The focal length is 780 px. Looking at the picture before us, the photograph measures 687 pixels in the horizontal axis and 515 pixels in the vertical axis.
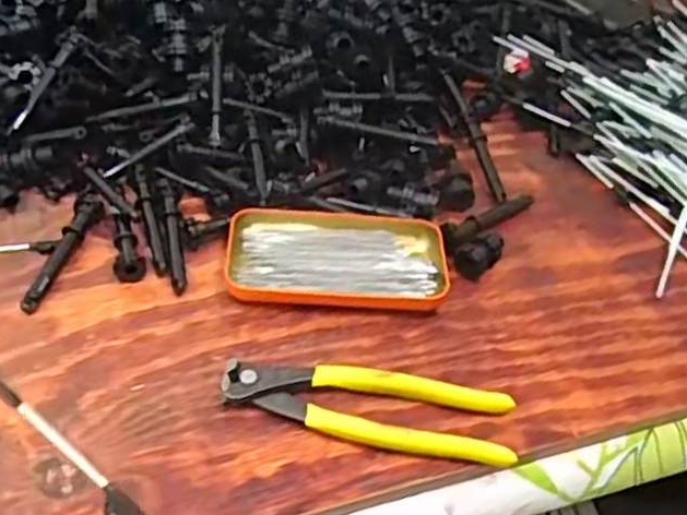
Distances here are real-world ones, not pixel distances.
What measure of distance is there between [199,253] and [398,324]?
0.465 ft

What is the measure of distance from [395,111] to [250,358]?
249mm

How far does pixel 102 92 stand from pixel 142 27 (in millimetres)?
77

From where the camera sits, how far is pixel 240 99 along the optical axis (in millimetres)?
604

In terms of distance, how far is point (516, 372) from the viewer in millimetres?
490

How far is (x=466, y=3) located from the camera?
28.16 inches

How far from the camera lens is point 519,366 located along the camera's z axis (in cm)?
49.3

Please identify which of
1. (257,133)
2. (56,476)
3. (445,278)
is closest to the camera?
(56,476)

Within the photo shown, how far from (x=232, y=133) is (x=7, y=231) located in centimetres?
17.8

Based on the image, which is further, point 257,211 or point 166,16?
point 166,16

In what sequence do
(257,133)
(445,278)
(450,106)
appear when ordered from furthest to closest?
(450,106), (257,133), (445,278)

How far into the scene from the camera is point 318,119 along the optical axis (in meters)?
0.595

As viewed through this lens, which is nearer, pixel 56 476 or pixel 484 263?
pixel 56 476

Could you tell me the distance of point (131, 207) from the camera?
542 mm

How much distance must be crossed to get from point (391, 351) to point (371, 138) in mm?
189

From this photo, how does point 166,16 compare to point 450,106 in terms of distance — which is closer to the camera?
point 166,16

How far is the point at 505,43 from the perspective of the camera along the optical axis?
713mm

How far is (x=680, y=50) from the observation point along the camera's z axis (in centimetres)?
66.3

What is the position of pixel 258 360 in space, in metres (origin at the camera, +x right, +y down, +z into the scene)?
(-0.052, 0.062, 0.471)

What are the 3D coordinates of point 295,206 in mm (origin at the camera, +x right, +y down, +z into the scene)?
(-34, -36, 555)

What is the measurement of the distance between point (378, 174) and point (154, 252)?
174 mm

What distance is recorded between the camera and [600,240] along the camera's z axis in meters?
0.581

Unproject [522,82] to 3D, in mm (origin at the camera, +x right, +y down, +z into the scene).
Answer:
(158, -155, 692)
